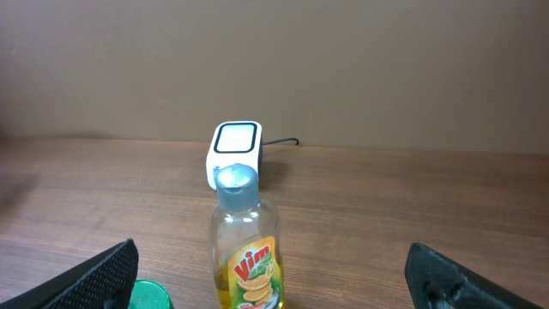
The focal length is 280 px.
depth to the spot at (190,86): 65.4 centimeters
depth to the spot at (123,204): 47.3 centimeters
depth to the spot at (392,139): 59.7 centimeters
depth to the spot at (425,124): 56.8 centimeters
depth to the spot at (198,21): 58.4 centimeters
